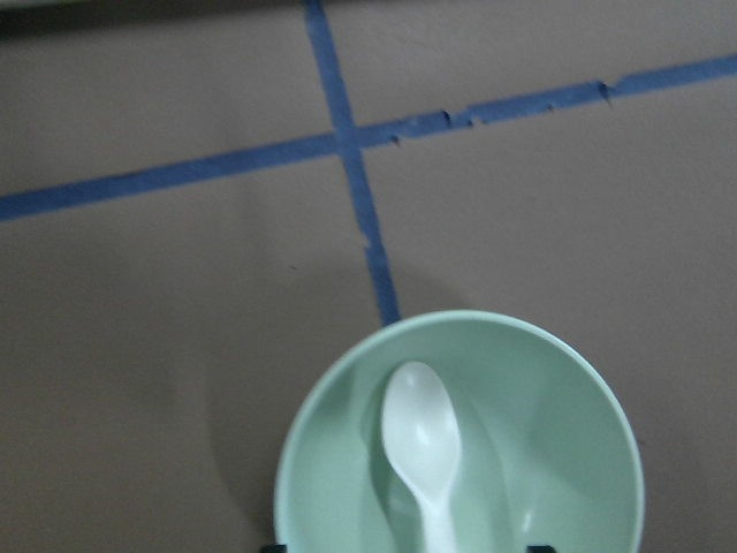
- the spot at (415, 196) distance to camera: 23 cm
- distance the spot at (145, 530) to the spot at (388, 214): 17 cm
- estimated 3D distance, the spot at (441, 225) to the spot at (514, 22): 10 cm
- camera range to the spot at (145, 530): 22 cm
